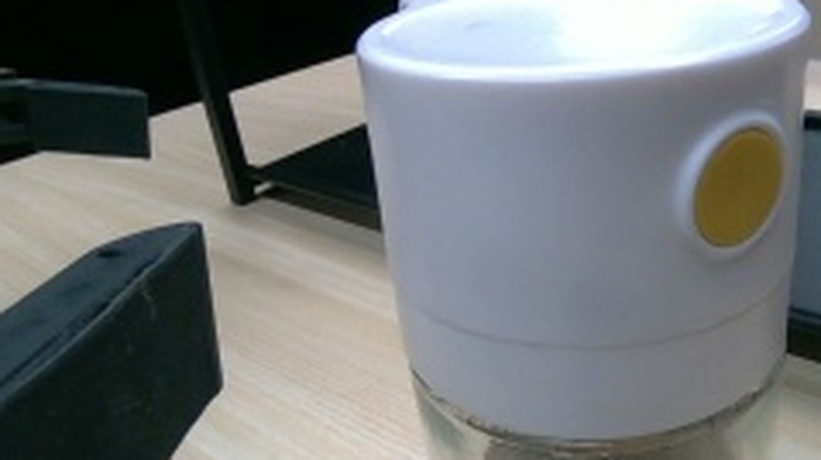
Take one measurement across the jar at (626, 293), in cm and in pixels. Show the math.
Physical size: about 5.5 cm
Endpoints: (396, 293), (788, 293)
Size in pixels = 788 - 396 = 392 px
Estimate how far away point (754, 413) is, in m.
0.108
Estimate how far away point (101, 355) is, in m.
0.070
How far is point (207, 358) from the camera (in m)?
0.091
